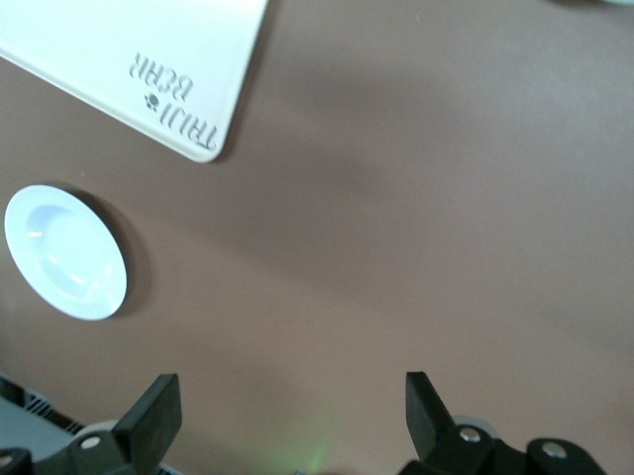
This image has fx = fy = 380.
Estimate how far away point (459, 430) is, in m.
0.106
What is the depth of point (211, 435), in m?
0.684
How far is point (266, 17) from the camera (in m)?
0.394
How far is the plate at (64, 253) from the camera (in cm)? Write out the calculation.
True span ≈ 21.9 cm
Opposite edges: (17, 193), (114, 312)
Span in the image = √((114 − 17)² + (312 − 193)²) = 154 px
Distance from the camera = focal length × true span ÷ span in the image = 380 × 21.9 ÷ 154 = 54.0 cm
